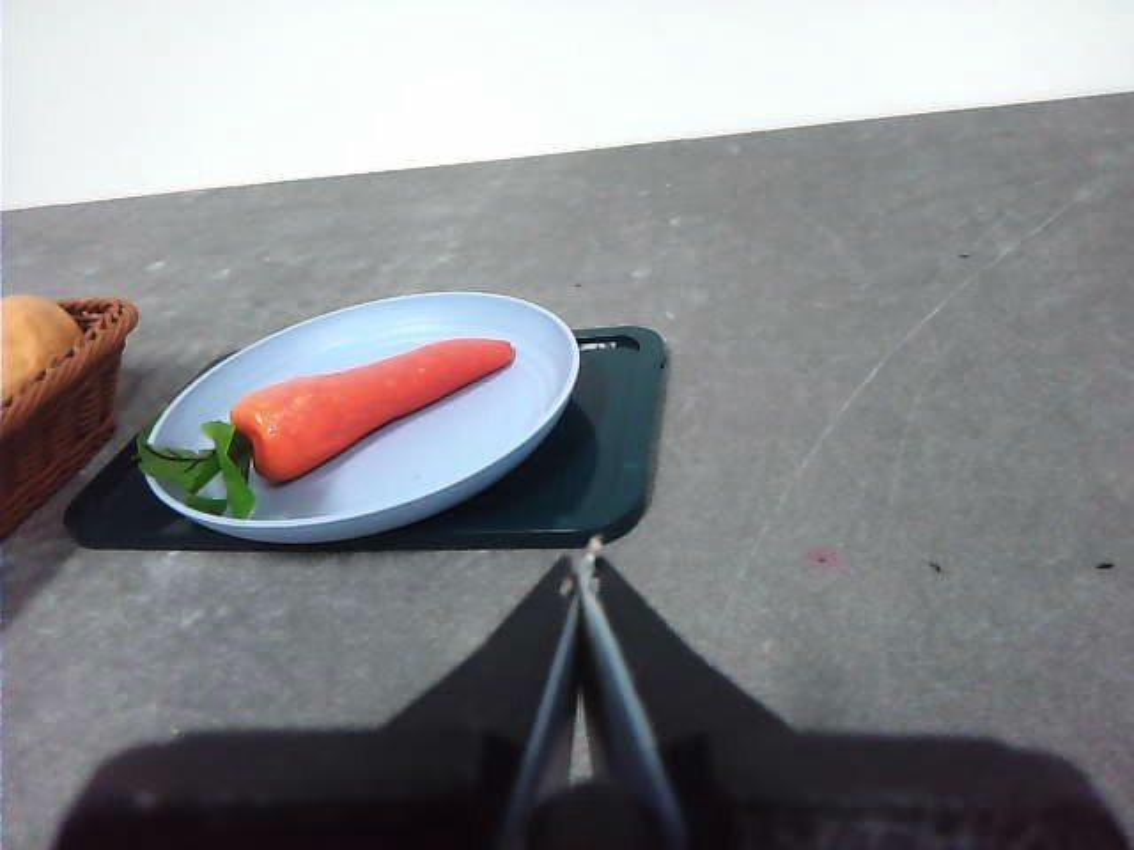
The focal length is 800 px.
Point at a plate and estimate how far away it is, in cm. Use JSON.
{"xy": [443, 452], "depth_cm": 36.0}
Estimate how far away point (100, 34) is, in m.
0.746
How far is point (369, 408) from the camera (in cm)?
36.3
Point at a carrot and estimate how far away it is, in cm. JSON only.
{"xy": [296, 420], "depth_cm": 34.0}
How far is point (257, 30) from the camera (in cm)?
72.4
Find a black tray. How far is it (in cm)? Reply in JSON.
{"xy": [580, 487], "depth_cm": 33.0}
